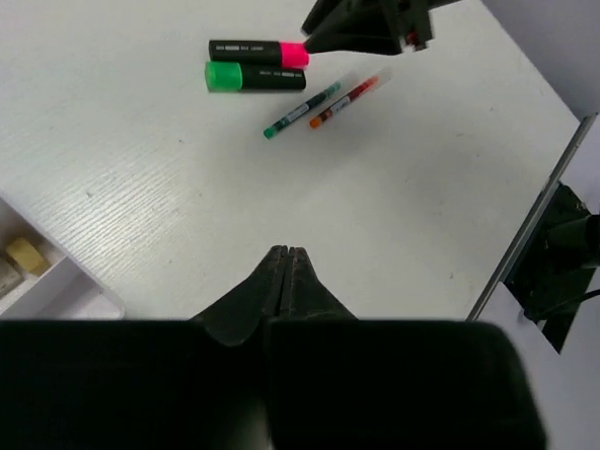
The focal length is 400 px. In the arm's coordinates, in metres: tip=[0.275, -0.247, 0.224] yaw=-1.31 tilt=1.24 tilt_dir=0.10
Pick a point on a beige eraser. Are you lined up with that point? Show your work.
Beige eraser: pixel (24, 254)
Going straight down, the gripper lands at: (194, 302)
Gap right in the picture ≈ -0.126 m
Gap up in the picture ≈ 0.027 m
Picture right, in the arm's axes = (cos(yaw), sin(yaw)) = (cos(-1.31), sin(-1.31)) = (0.258, -0.966)
Picture up, in the arm's axes = (-sin(yaw), cos(yaw)) = (0.966, 0.258)
Move = gap right × picture right + gap up × picture up = -0.126 × (0.258, -0.966) + 0.027 × (0.966, 0.258) = (-0.006, 0.129) m
Target = tip + move = (0.275, -0.247) + (-0.006, 0.129) = (0.269, -0.118) m
Distance to move = √((-0.006)² + 0.129²) = 0.129 m
Lined up (within 0.02 m)? 0.129 ≥ 0.02, so no
